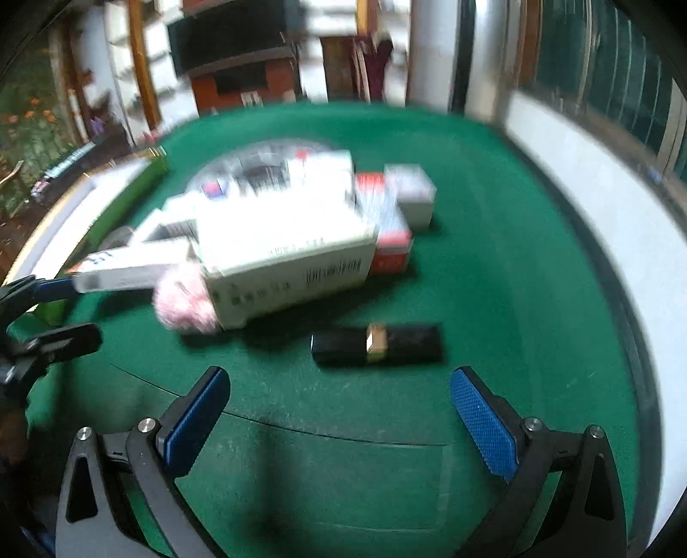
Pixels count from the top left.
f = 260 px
What's the z-distance of the black lipstick @ (x=377, y=344) from the camera, in centimeters? Answer in JSON.
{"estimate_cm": 13.9}

So how far is pixel (x=466, y=393) from pixel (x=436, y=487), in centimeters? Answer in JSON.
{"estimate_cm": 5.7}

Which is the more distant of pixel (x=525, y=371) and pixel (x=466, y=393)? Answer in JSON.
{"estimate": "pixel (x=525, y=371)"}

Is pixel (x=178, y=309) set back farther from the camera than pixel (x=436, y=487)? Answer in JSON.
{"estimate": true}

Is the gap between the camera and pixel (x=292, y=424) smaller than 6.1 cm? Answer in JSON.
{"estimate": false}

Tell me if pixel (x=359, y=71) is farther away than pixel (x=490, y=486). Answer in JSON.
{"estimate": true}

